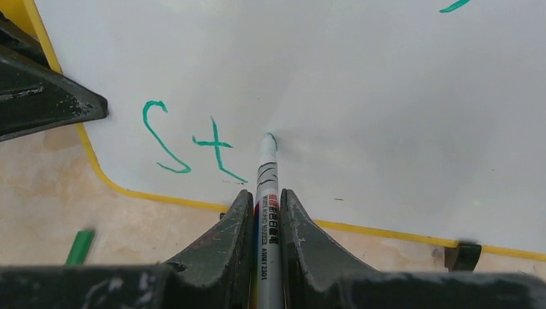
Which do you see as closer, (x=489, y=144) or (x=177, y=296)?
(x=177, y=296)

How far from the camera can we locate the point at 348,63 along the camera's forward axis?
171mm

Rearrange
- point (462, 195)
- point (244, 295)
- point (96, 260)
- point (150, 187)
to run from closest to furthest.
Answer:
point (244, 295) < point (462, 195) < point (150, 187) < point (96, 260)

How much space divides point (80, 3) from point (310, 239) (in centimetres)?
17.1

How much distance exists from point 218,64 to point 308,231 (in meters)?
0.118

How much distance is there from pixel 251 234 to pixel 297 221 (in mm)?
14

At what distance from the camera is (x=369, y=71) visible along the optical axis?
171 mm

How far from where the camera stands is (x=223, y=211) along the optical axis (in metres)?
0.266

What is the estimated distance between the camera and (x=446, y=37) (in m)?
0.152

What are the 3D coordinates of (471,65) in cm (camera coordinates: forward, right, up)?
(15.8, 8.9, 4.0)

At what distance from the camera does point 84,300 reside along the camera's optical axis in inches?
1.29

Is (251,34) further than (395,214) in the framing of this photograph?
No

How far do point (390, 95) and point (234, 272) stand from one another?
0.135 meters

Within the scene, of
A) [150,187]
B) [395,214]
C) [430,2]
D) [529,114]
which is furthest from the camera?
[150,187]

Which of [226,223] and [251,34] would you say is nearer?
[226,223]

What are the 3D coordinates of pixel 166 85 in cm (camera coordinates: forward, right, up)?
(20.3, -6.0, 3.9)

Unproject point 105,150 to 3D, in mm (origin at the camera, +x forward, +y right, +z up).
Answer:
(249, -115, 3)

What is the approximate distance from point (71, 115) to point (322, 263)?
0.199m

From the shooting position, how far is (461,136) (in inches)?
7.18

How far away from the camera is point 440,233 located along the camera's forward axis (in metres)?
0.231

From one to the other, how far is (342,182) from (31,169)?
270mm

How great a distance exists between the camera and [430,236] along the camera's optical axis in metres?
0.234

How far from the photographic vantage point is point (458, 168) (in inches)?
7.69
